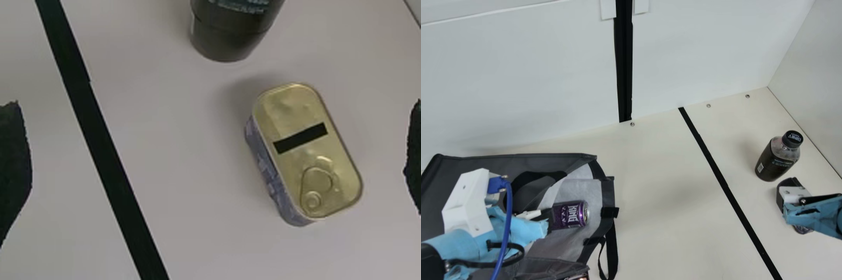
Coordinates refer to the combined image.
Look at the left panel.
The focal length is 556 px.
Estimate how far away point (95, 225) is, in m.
0.392
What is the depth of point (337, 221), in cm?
43.3
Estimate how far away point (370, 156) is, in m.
0.462
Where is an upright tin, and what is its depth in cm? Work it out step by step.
Position in the image: (302, 152)
Opposite edges: (267, 92), (330, 215)
Span in the image = sqrt((330 - 267)^2 + (215 - 92)^2) = 138 px
Physical span ≈ 9.9 cm
Depth = focal length * physical span / span in the image = 556 * 9.9 / 138 = 39.9 cm
